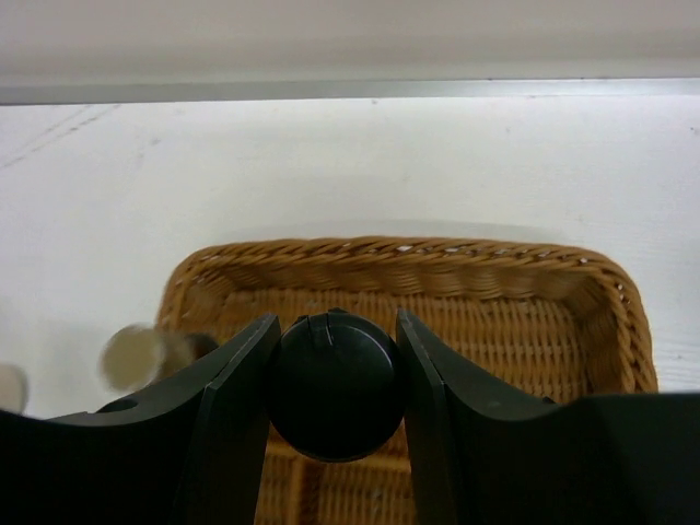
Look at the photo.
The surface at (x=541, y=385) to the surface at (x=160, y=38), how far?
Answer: They're about 43.8 cm apart.
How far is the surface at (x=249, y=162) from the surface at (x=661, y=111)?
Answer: I'd say 33.9 cm.
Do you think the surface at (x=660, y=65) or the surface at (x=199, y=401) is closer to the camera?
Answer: It's the surface at (x=199, y=401).
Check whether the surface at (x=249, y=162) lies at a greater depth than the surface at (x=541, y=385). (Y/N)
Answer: Y
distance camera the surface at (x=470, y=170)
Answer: Approximately 34.5 cm.
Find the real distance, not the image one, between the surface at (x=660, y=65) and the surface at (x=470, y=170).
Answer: Close to 18.2 cm.
